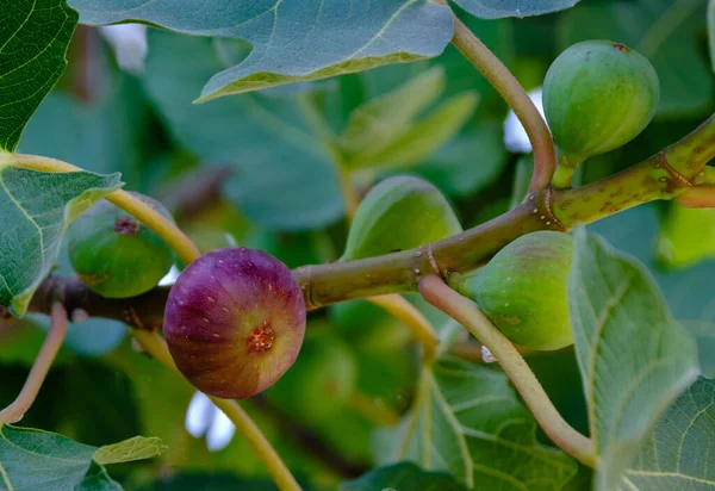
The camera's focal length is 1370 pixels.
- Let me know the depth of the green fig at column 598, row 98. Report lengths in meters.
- Roughly 0.425 meters.
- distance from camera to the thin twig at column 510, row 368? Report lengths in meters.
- Roughly 0.402 meters.
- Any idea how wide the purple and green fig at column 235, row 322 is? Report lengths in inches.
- Roughly 1.8 inches.
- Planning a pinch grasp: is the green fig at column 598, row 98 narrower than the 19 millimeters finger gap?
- No.
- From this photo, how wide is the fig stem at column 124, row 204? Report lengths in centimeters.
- Roughly 0.5 centimeters.
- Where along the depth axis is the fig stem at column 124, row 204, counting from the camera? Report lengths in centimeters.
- Roughly 43.7 centimeters.
